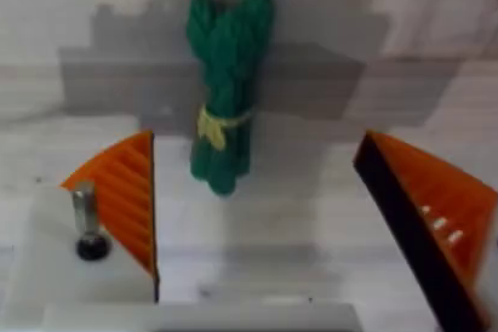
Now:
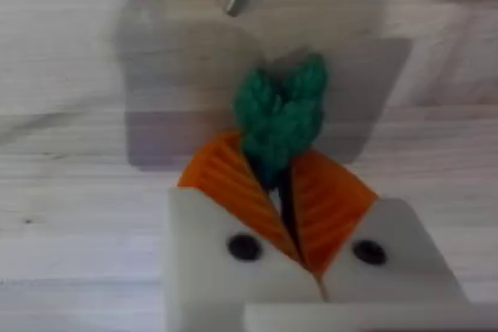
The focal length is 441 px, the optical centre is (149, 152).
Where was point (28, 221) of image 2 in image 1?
[38, 179]
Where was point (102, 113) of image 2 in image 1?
[104, 66]
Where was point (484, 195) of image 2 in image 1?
[470, 159]
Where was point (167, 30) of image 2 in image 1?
out of view
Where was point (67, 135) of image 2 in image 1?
[72, 87]
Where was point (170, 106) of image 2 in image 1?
[166, 59]
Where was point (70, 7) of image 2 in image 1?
out of view
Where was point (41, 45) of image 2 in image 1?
out of view
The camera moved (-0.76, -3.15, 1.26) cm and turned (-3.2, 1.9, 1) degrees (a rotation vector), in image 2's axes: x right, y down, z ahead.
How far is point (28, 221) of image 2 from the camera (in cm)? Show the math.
Same point in image 1: (38, 179)
Lens distortion: small
Corrected for the turn = (38, 179) rotated by (3.2, -1.9, -1) degrees = (23, 157)
Shift in y = 157 - 221 = -64 px
Pixels from centre = 157 - 152 = 5 px
Depth = (focal length · move down - pixels from centre · move ahead) / shift = (441 · (-3.15) - 5 · 1.26) / (-64) = (-1389.15 - 6.3) / (-64) = -1395.45 / (-64) = 21.8 cm
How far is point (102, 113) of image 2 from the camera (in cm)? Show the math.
Same point in image 1: (104, 66)
Lens distortion: small
Corrected for the turn = (104, 66) rotated by (3.2, -1.9, -1) degrees = (87, 41)
Shift in y = 41 - 113 = -72 px
Pixels from centre = 41 - 152 = -111 px
Depth = (focal length · move down - pixels from centre · move ahead) / shift = (441 · (-3.15) - (-111) · 1.26) / (-72) = (-1389.15 - (-139.86)) / (-72) = -1249.29 / (-72) = 17.4 cm
